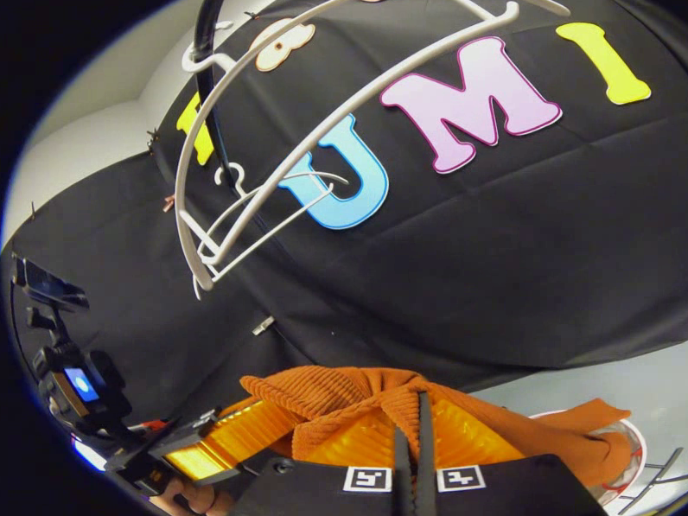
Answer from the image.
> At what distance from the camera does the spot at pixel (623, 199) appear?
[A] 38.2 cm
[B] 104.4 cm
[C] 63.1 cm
[A] 38.2 cm
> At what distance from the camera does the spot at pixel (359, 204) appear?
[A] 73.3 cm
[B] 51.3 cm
[A] 73.3 cm
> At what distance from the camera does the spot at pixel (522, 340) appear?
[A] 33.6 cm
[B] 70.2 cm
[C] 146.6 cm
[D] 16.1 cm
[B] 70.2 cm
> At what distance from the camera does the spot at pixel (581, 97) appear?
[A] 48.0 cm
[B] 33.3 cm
[B] 33.3 cm
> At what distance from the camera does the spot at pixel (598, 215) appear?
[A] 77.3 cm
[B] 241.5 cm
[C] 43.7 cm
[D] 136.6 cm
[C] 43.7 cm
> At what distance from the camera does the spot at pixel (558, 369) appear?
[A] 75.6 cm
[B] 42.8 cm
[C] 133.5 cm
[A] 75.6 cm
